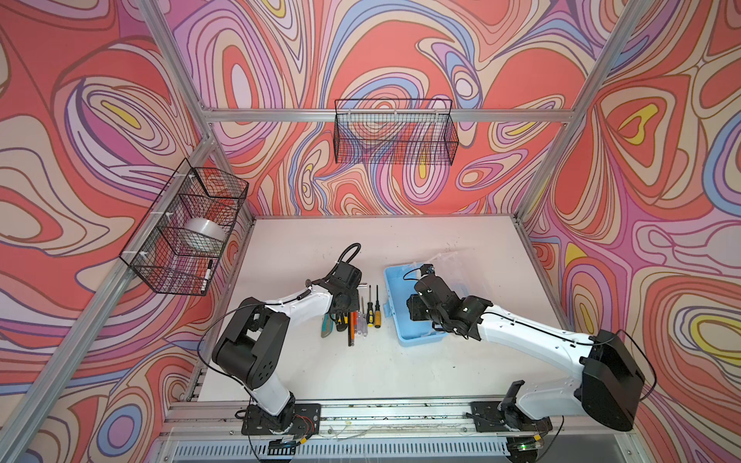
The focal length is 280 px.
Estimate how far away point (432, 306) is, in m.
0.65
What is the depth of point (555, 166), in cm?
105.4
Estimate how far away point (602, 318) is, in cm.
82.8
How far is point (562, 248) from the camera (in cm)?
101.1
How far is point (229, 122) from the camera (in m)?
0.95
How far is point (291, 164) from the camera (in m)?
1.08
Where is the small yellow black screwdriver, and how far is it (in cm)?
(370, 305), 95.7 cm
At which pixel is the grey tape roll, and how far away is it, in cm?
(200, 235), 70.7 cm
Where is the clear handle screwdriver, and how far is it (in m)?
(362, 319), 0.925 m
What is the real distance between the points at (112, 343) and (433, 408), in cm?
78.1
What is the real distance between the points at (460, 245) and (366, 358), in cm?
58.4
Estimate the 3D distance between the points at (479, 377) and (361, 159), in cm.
83.6
